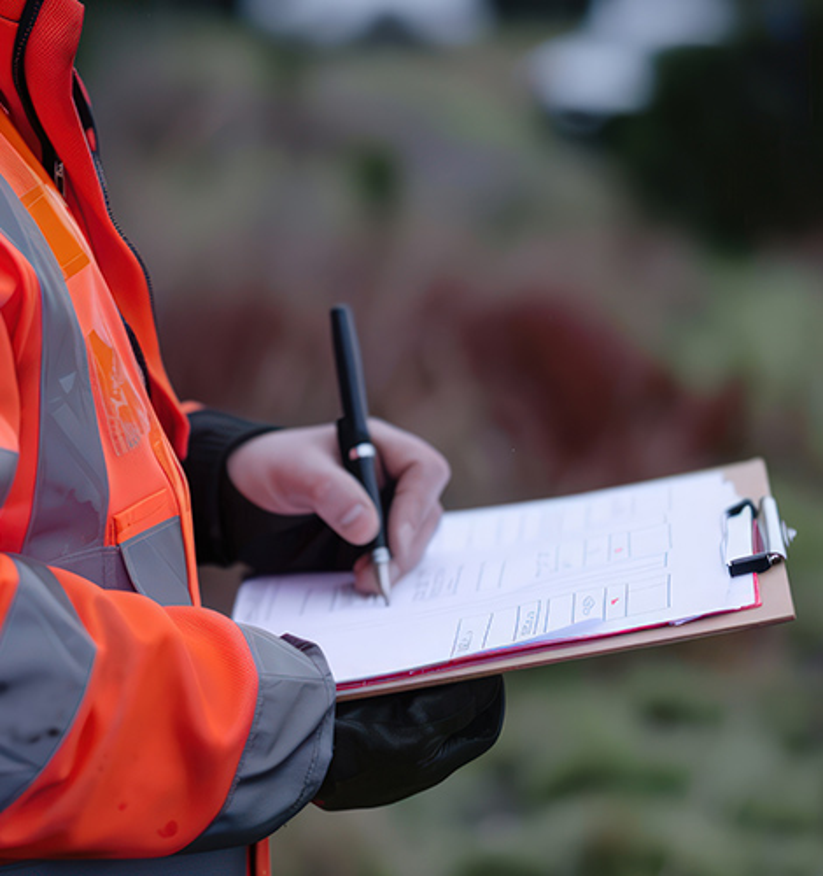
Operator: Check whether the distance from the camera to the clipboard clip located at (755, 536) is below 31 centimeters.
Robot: No.
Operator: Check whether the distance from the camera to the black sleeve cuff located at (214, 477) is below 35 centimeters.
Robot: No.
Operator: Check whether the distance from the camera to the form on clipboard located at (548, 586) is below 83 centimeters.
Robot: Yes.
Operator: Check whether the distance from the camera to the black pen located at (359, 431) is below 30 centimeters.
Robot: No.
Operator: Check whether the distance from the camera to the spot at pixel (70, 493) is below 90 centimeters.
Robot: Yes.
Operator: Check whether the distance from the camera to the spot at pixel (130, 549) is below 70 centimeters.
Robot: Yes.
